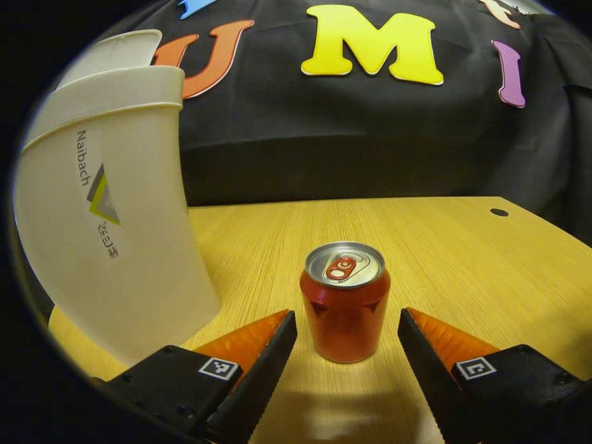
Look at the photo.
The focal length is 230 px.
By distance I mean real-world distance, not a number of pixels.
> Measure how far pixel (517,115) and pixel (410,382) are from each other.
761 mm
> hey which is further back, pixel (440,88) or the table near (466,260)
pixel (440,88)
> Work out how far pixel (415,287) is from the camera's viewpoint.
229 mm
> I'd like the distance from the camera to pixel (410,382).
121 mm
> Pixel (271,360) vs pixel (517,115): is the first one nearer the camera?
yes
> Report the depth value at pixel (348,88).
386 mm
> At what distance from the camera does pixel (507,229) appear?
300 mm
